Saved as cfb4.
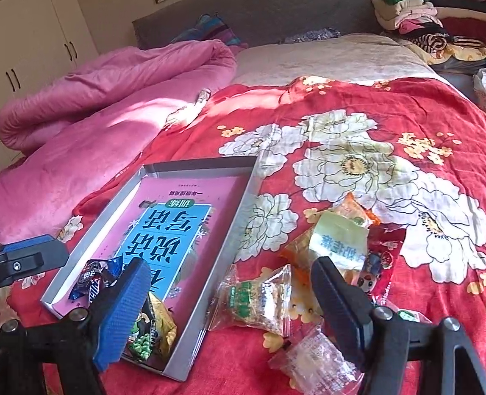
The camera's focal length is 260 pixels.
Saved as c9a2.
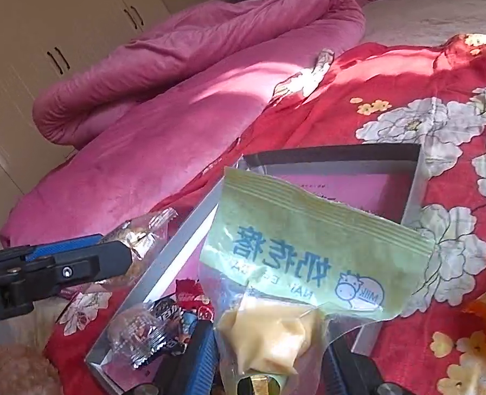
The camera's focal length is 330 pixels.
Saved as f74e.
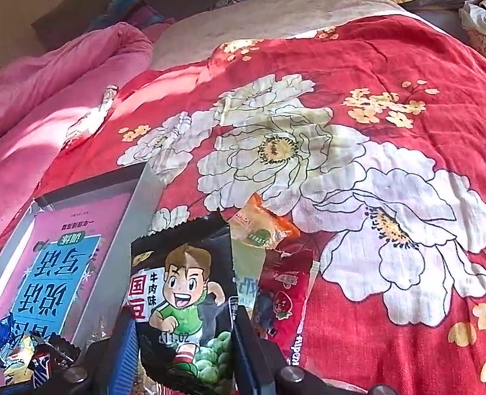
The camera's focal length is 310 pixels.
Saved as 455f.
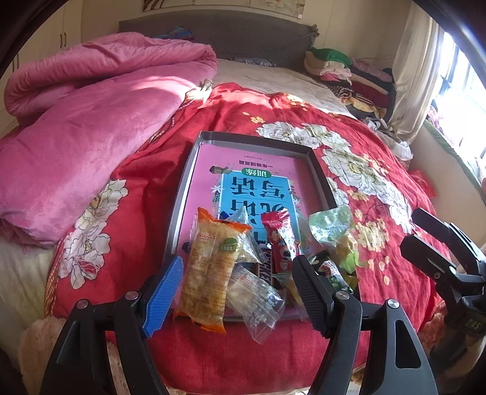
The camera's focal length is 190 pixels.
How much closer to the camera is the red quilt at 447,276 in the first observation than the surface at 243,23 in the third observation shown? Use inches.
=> 29.3
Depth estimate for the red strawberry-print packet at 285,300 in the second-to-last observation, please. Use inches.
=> 5.5
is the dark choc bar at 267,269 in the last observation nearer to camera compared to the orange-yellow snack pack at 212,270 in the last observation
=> no
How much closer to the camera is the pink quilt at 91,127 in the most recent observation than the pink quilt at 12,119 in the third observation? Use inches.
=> 17.7
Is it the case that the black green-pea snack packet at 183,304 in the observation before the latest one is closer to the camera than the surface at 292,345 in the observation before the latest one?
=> yes
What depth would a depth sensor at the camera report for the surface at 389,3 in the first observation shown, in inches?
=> 45.0
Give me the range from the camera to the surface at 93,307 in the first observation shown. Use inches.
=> 2.9
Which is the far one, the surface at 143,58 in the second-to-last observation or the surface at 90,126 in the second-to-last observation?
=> surface at 143,58 in the second-to-last observation
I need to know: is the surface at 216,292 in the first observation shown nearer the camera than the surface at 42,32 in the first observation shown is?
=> yes
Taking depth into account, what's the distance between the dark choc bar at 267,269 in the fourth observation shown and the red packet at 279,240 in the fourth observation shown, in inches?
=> 1.3
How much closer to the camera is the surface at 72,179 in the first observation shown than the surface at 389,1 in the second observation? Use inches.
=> 37.8
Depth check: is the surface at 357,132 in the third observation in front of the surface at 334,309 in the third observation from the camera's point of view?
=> no
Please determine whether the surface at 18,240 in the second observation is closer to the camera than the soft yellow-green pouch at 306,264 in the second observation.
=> no
